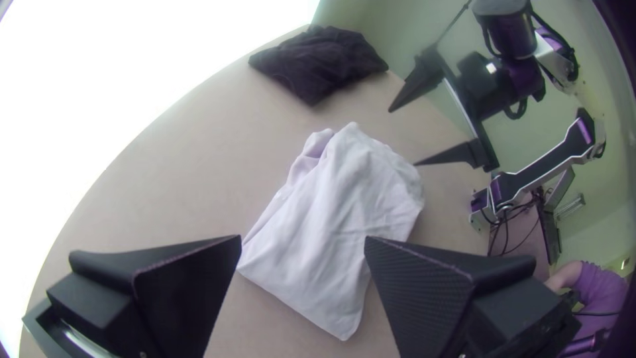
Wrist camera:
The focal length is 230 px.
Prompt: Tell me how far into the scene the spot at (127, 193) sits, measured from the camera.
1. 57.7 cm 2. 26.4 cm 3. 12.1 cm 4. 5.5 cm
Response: 2. 26.4 cm

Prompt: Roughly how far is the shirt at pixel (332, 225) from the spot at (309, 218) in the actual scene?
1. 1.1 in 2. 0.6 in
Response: 1. 1.1 in

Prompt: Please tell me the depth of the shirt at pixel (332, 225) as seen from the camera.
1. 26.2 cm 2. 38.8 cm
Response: 1. 26.2 cm

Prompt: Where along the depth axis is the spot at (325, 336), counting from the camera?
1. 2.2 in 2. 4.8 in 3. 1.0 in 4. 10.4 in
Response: 4. 10.4 in

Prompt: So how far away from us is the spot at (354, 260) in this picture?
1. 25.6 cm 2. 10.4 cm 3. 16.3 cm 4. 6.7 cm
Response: 1. 25.6 cm

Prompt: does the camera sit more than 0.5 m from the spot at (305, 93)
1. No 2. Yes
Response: 1. No

